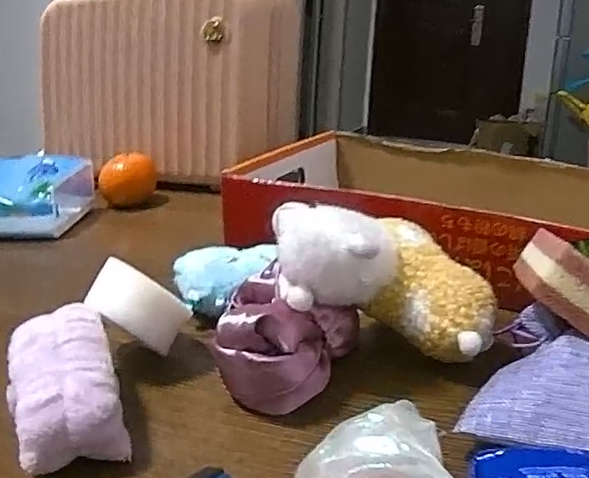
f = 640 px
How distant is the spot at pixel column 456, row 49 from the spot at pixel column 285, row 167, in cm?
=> approx 448.7 cm
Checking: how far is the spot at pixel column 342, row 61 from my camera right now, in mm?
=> Somewhere near 4214 mm.
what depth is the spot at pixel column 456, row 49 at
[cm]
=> The spot at pixel column 456, row 49 sits about 467.7 cm away.
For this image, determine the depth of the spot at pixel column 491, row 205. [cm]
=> Roughly 63.5 cm from the viewpoint.
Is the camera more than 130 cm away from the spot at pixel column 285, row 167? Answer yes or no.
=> no
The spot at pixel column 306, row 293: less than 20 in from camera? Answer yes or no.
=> yes
